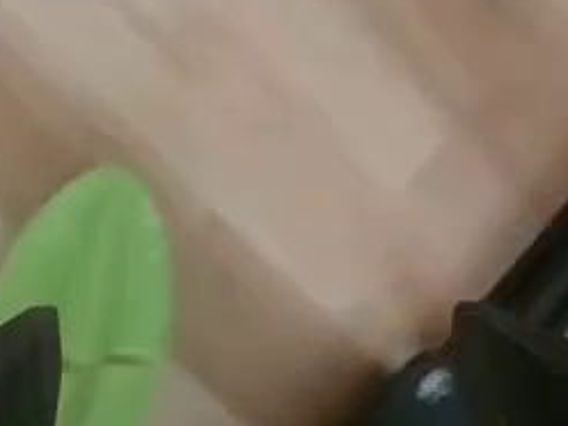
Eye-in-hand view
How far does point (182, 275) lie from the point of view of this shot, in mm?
223
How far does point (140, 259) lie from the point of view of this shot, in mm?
184
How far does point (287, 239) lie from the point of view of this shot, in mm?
236
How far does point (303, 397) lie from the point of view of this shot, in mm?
251
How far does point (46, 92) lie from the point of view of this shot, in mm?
194
